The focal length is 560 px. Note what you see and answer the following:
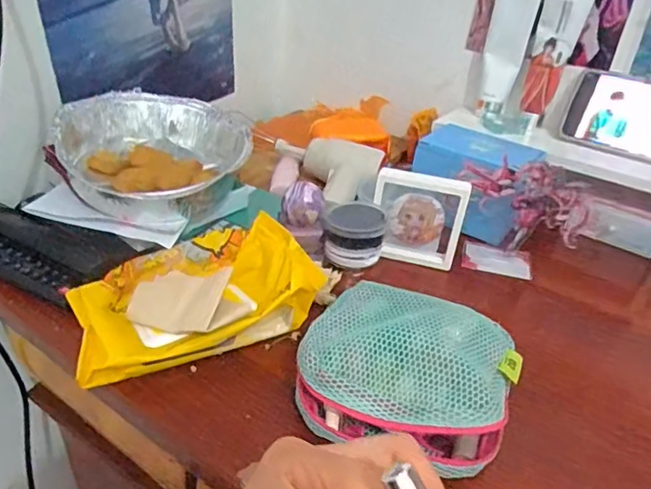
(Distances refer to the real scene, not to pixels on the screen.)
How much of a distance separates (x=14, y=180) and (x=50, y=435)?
1.276ft

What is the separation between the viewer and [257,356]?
45.4cm

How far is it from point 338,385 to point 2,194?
16.57 inches

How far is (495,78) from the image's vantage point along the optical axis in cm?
71.6

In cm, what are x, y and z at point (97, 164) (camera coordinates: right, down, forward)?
(-22.9, -7.9, 55.3)

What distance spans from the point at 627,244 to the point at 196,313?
1.587 ft

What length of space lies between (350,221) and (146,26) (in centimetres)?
34.7

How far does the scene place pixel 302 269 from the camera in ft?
1.518

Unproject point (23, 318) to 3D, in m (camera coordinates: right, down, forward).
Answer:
(-0.300, 0.073, 0.527)

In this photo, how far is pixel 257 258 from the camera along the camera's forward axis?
1.618 feet

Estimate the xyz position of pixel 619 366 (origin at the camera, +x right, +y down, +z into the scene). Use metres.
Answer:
(0.368, 0.155, 0.712)

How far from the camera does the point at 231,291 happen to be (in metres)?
0.442

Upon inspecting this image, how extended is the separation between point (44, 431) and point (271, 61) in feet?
2.036

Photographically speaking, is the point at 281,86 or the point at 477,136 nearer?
the point at 477,136

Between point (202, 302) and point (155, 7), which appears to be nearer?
point (202, 302)

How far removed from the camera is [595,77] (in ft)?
2.178

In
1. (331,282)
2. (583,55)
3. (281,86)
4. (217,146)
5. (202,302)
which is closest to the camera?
(202,302)

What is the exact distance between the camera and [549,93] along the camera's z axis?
0.685 m

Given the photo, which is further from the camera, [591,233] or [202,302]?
[591,233]

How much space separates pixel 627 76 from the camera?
659mm

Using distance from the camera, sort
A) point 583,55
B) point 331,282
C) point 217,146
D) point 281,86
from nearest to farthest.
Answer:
point 331,282, point 217,146, point 583,55, point 281,86

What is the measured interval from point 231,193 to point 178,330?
7.69 inches

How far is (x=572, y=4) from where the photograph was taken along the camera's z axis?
2.102 feet
